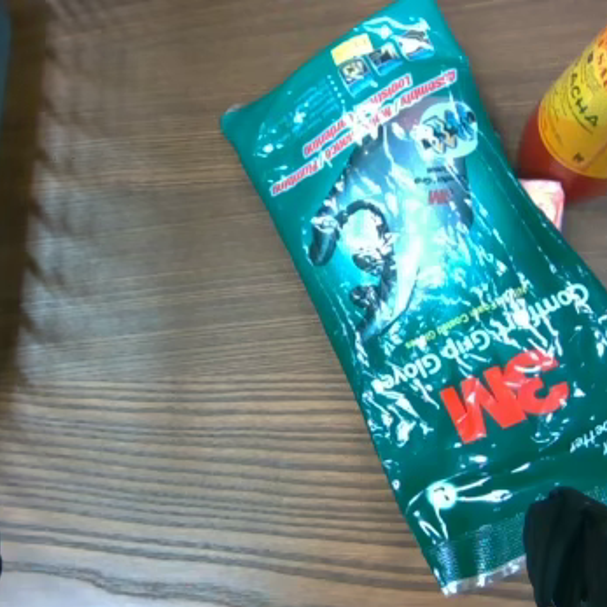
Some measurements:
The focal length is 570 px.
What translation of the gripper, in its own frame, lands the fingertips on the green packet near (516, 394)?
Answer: Right 0.119 metres, then down 0.081 metres, then forward 0.158 metres.
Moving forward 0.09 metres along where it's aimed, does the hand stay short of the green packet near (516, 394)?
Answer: Yep.
